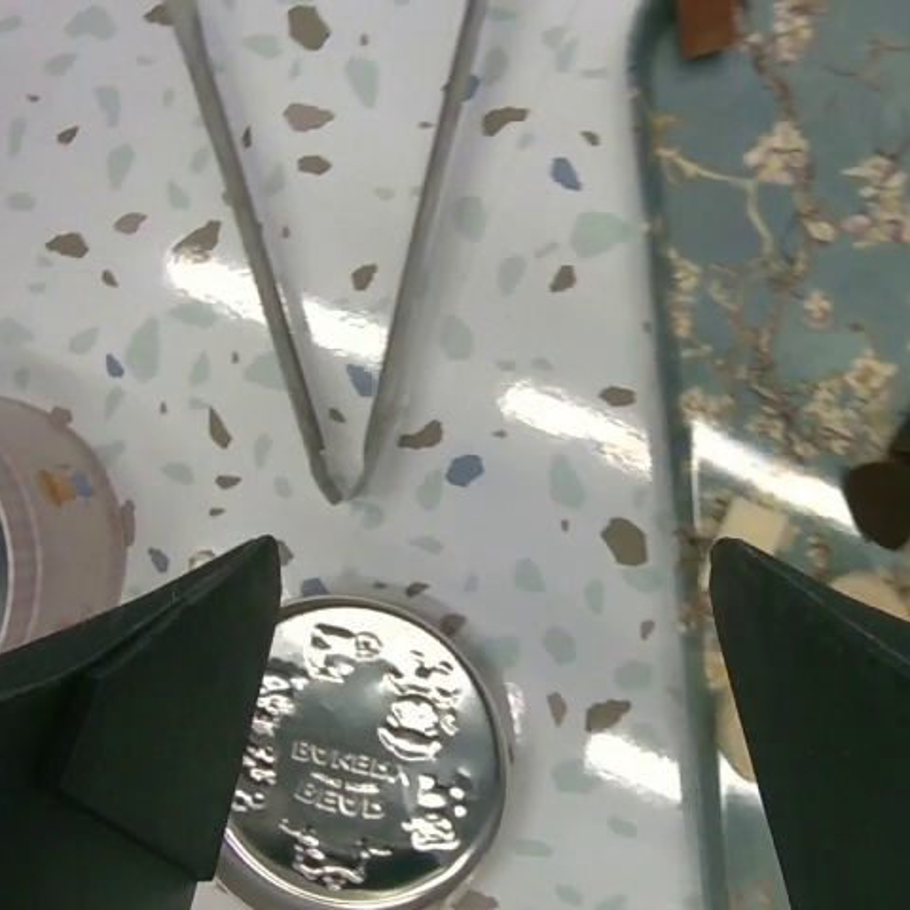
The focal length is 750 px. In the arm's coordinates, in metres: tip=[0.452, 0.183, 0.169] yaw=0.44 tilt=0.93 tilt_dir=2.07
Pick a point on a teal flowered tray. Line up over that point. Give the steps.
Teal flowered tray: at (871, 175)
Spot straight below the gripper: (529, 531)
Offset right in the image ≈ 0.133 m
Offset up in the image ≈ 0.137 m
Image right, in the arm's axes = (cos(yaw), sin(yaw)) = (cos(0.44), sin(0.44)) = (0.905, 0.426)
Image up, in the arm's axes = (-sin(yaw), cos(yaw)) = (-0.426, 0.905)
Move = offset right × image right + offset up × image up = 0.133 × (0.905, 0.426) + 0.137 × (-0.426, 0.905) = (0.062, 0.181) m
Goal = tip + move = (0.452, 0.183) + (0.062, 0.181) = (0.514, 0.364) m
Length of the move = √(0.062² + 0.181²) = 0.191 m
Lined up already (within 0.02 m)? 0.191 ≥ 0.02, so no
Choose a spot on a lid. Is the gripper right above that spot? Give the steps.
Lid: at (368, 797)
Spot straight below the gripper: (529, 531)
Offset right in the image ≈ -0.067 m
Offset up in the image ≈ -0.110 m
Image right, in the arm's axes = (cos(yaw), sin(yaw)) = (cos(0.44), sin(0.44)) = (0.905, 0.426)
Image up, in the arm's axes = (-sin(yaw), cos(yaw)) = (-0.426, 0.905)
Move = offset right × image right + offset up × image up = -0.067 × (0.905, 0.426) + (-0.110) × (-0.426, 0.905) = (-0.014, -0.128) m
Goal = tip + move = (0.452, 0.183) + (-0.014, -0.128) = (0.438, 0.055) m
Length of the move = √((-0.014)² + (-0.128)²) = 0.129 m
Lined up (within 0.02 m)? 0.129 ≥ 0.02, so no
